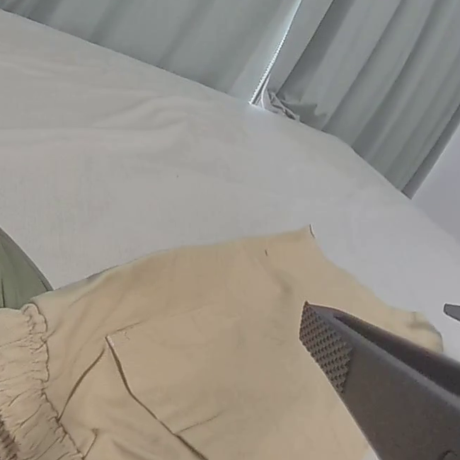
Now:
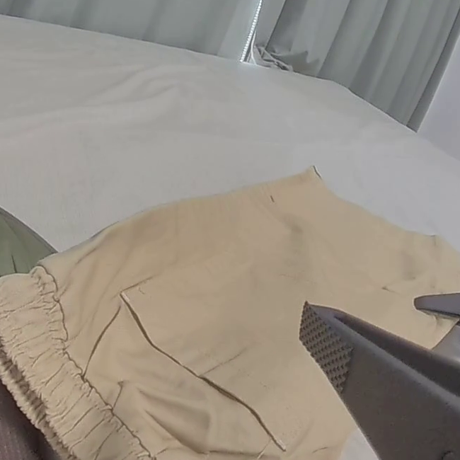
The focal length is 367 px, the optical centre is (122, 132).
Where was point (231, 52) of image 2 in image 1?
[242, 92]
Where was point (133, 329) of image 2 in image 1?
[113, 375]
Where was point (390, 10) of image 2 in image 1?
[404, 75]
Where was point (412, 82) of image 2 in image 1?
[414, 149]
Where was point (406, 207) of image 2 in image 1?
[393, 277]
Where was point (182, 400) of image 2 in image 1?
[154, 457]
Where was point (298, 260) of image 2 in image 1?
[284, 322]
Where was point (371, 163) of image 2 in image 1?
[364, 228]
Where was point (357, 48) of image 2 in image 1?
[366, 108]
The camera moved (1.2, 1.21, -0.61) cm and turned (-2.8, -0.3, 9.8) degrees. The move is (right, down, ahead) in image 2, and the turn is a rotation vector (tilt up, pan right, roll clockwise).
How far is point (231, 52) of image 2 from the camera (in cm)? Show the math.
Same point in image 1: (242, 92)
Lens distortion: small
With the camera's turn undone = (242, 92) rotated by (2.8, 0.3, -9.8) degrees = (235, 53)
Shift in x = 235 - 231 = 4 px, too small to triangulate
Depth by eye ≈ 133.3 cm
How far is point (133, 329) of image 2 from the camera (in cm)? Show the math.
Same point in image 1: (113, 375)
Lens distortion: too large to triangulate
Depth by eye ≈ 18.2 cm
